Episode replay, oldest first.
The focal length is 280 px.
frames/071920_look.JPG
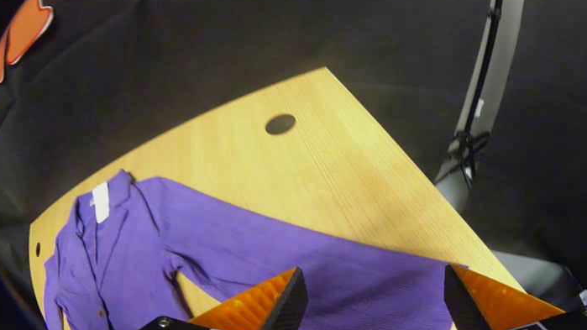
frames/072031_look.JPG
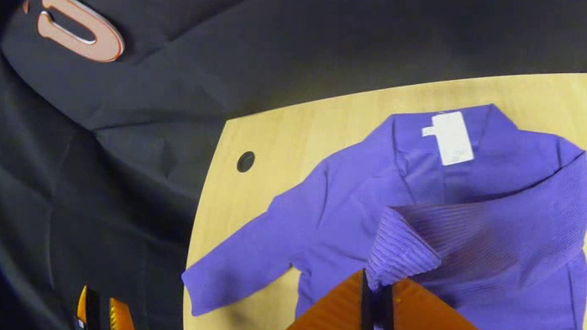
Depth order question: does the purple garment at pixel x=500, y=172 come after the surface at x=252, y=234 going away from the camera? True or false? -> false
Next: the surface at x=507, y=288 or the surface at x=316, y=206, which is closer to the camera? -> The surface at x=507, y=288 is nearer the lens.
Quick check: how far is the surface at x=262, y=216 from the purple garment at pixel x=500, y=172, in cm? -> Looks like 40.3 centimetres.
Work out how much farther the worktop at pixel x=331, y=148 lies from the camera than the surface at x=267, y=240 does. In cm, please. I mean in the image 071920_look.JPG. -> Something like 7.9 centimetres.
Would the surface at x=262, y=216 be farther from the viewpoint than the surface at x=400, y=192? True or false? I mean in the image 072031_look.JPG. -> true
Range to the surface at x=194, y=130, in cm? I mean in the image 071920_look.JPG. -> The depth is 52.1 centimetres.
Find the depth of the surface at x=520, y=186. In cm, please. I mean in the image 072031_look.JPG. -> About 26.0 centimetres.
